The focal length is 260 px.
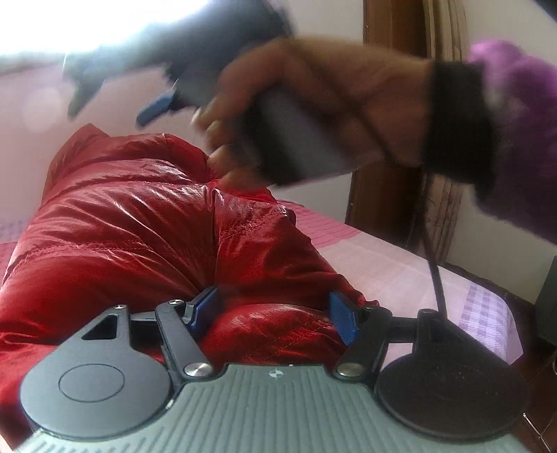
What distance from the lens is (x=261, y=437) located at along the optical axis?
0.129 feet

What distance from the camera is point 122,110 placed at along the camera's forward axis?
14.54 inches

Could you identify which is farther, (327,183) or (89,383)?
(327,183)

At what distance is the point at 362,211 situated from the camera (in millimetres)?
934

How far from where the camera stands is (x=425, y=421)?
3.8cm

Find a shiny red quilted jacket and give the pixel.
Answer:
(132, 223)

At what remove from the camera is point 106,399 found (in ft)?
0.138

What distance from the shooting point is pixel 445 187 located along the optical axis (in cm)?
103.9

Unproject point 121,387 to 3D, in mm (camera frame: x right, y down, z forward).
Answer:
(-39, 38, 47)

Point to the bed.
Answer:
(400,265)

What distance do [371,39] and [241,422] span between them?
1.029 m

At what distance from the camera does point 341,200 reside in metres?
0.837

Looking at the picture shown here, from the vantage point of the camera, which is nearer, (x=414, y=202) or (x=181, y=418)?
(x=181, y=418)

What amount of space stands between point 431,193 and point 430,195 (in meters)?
0.014

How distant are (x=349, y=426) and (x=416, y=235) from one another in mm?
1311

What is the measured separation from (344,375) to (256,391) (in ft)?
0.076

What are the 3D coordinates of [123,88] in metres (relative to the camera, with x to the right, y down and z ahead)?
(-0.279, -0.263, 0.356)

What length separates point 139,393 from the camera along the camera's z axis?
0.154 feet

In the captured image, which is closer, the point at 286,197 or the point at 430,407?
the point at 430,407
